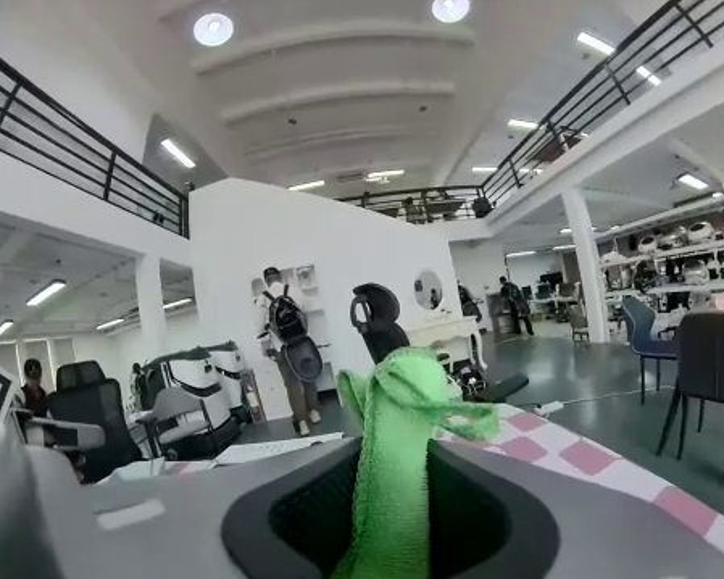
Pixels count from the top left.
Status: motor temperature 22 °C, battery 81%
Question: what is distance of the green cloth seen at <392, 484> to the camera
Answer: 0.08 metres.

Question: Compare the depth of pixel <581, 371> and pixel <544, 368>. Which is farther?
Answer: Pixel <544, 368>.

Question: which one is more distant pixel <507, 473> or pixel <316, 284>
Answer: Pixel <316, 284>.

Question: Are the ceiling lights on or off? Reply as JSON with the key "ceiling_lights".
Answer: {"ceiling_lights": "on"}

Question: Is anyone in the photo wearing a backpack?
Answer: Yes, one person is.

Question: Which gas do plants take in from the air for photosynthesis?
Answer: Plants take in carbon dioxide for photosynthesis.

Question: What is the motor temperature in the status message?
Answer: The motor temperature is 22 °C.

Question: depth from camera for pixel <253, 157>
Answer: 5.99 metres.

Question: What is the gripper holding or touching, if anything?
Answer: The gripper is holding a green cloth.

